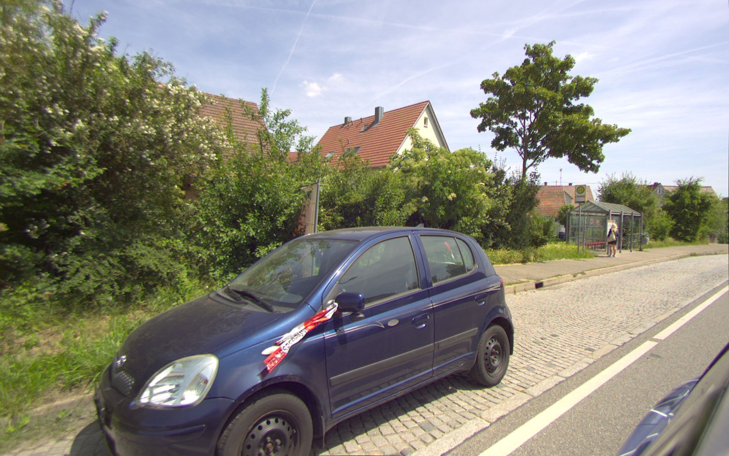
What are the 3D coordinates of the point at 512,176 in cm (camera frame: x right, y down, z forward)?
(609, -181, 1506)

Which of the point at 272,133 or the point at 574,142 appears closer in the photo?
the point at 272,133

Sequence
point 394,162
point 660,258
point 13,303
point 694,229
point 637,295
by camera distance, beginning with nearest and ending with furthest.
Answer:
1. point 13,303
2. point 637,295
3. point 394,162
4. point 660,258
5. point 694,229

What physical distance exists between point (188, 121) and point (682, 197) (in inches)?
1734

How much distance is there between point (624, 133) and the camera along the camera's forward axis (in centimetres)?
1359

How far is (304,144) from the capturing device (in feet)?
24.7

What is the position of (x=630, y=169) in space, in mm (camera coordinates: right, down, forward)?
(18006, -3446, 25081)

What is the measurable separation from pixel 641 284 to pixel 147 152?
1208cm

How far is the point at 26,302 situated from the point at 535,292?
29.9ft

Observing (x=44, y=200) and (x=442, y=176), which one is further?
(x=442, y=176)

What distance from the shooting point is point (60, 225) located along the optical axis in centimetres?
468

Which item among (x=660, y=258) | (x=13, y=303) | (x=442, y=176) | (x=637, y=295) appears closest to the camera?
(x=13, y=303)

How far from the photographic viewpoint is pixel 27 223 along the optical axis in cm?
483

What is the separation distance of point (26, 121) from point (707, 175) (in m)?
46.8

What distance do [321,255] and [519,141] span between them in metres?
14.7

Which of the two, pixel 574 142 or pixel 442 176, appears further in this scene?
pixel 574 142

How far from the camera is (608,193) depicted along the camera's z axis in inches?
978

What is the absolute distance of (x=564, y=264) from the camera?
13.5 meters

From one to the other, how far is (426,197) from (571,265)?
666 cm

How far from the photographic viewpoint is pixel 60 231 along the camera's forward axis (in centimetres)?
501

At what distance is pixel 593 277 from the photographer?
38.1 feet

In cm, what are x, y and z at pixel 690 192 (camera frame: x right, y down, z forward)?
(2974, -273, 3383)

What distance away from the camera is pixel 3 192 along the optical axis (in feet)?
11.8
